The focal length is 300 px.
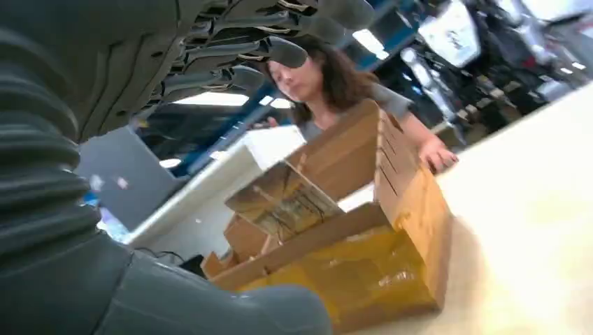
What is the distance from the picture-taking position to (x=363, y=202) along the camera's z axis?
0.163 m

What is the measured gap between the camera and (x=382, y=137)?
209mm
